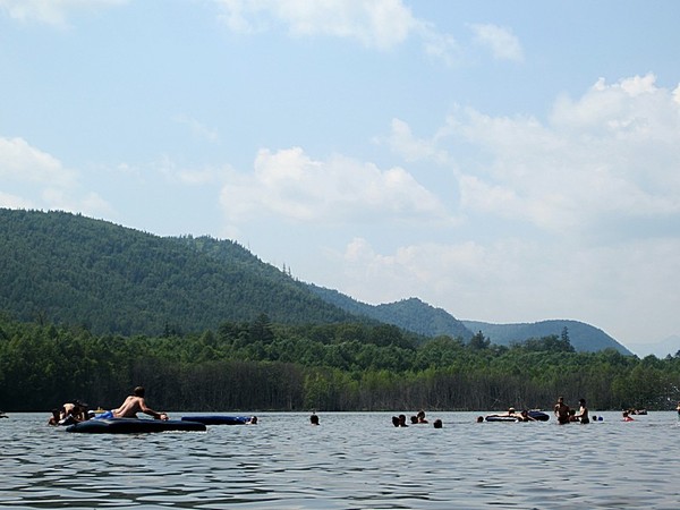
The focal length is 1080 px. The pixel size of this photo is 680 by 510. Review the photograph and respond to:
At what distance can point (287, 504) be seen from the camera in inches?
721

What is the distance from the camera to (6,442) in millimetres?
39281

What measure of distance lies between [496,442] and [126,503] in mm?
26615

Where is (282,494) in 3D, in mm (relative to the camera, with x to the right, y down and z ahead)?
(-1060, 4439, 19984)

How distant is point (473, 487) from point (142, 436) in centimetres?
2193

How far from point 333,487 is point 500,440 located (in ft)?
80.6

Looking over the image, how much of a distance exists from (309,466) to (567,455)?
31.7 feet

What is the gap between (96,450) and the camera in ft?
108

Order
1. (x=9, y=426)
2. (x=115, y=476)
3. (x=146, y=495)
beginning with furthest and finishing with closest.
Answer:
(x=9, y=426) > (x=115, y=476) > (x=146, y=495)

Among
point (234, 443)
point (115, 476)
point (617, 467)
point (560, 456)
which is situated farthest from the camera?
point (234, 443)

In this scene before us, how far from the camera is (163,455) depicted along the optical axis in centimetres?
3048

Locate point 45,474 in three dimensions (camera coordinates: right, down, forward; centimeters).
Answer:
(-654, 488, 2402)

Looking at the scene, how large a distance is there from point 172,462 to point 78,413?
2834cm

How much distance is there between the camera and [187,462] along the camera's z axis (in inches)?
1095

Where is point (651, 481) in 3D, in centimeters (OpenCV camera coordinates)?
(671, 488, 2328)

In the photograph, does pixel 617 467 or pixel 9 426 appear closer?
pixel 617 467

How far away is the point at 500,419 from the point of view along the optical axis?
251 feet

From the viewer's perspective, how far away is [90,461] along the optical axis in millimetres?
28016

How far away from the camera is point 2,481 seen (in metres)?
22.1

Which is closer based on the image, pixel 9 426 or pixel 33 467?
pixel 33 467

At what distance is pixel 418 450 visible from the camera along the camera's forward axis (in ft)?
120

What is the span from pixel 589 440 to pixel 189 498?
28753mm
